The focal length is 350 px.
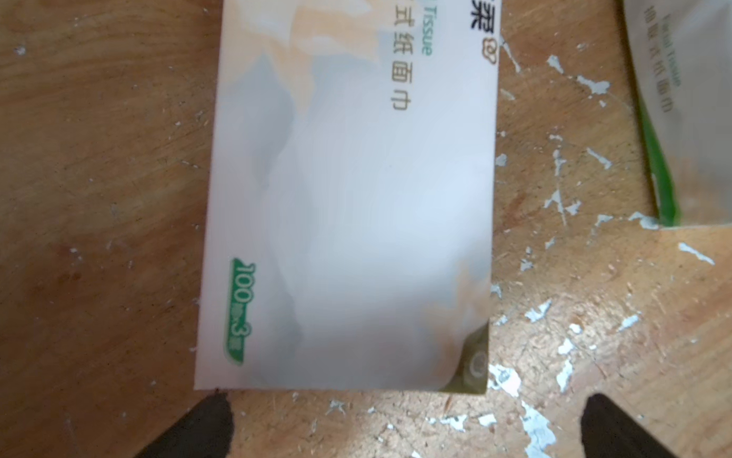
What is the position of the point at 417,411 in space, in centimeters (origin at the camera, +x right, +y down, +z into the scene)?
(2.3, 7.3, 15.5)

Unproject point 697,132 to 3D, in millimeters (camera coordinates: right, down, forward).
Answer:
(128, -35, 122)

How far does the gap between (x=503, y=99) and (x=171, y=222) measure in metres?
0.154

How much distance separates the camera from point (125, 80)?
160 mm

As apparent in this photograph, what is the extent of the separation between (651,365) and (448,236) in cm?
12.9

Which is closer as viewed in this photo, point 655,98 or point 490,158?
point 490,158

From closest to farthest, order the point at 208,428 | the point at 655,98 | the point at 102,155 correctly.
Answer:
the point at 208,428 → the point at 655,98 → the point at 102,155

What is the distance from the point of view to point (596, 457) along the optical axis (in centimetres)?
8.4

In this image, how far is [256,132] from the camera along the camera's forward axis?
0.339ft

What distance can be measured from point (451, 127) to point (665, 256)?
13.0cm

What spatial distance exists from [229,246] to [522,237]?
0.119 m

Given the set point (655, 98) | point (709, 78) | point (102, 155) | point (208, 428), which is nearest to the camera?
point (208, 428)

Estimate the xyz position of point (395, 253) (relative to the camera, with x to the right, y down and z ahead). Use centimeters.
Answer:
(0.9, 0.6, 10.0)

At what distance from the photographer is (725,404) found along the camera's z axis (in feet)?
0.489

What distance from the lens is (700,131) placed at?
0.121 m

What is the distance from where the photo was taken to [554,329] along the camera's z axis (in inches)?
6.00

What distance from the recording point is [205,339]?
4.14 inches

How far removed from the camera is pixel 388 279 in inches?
3.95

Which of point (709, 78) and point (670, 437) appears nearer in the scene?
point (709, 78)

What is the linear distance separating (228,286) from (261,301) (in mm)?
10

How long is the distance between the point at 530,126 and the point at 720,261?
107mm

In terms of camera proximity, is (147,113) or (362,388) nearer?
(362,388)

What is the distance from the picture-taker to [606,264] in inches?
5.96
